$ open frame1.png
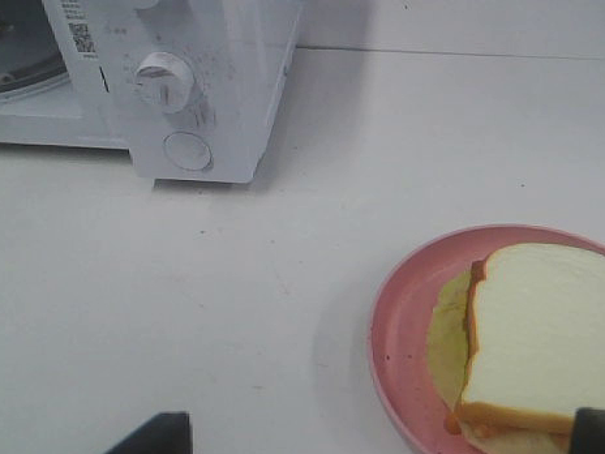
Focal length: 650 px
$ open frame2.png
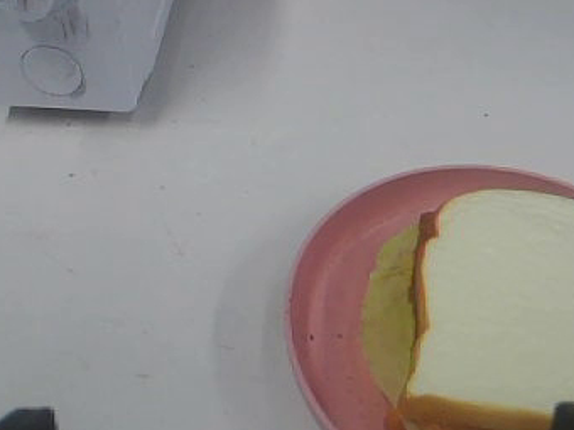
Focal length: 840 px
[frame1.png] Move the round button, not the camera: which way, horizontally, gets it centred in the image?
Right.

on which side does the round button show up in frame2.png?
Left.

